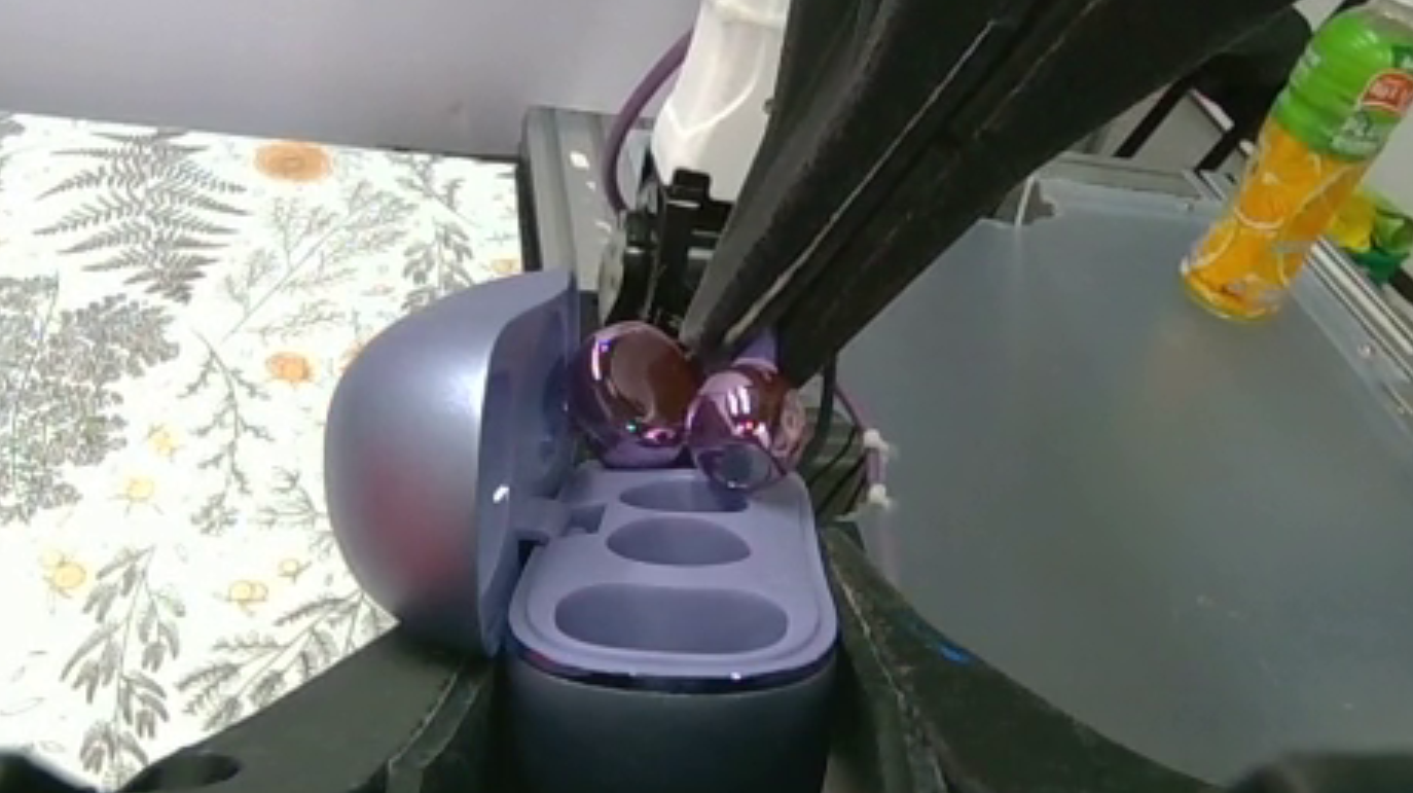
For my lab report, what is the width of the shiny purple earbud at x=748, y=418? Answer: Around 1.2 centimetres.
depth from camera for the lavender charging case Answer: Around 10.1 centimetres.
